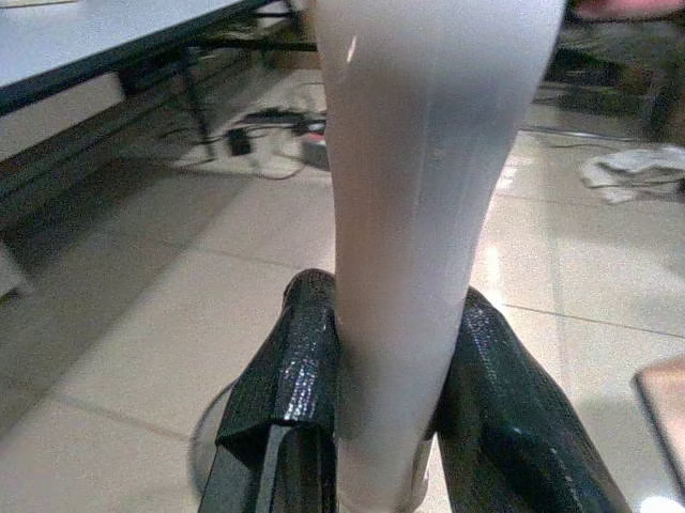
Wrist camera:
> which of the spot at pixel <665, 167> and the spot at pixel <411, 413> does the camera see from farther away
spot at pixel <665, 167>
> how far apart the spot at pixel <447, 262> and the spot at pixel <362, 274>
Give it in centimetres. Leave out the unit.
1.2
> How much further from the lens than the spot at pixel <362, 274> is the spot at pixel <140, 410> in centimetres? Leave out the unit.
79.9
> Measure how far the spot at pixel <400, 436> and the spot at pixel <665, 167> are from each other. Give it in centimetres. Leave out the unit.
155.8
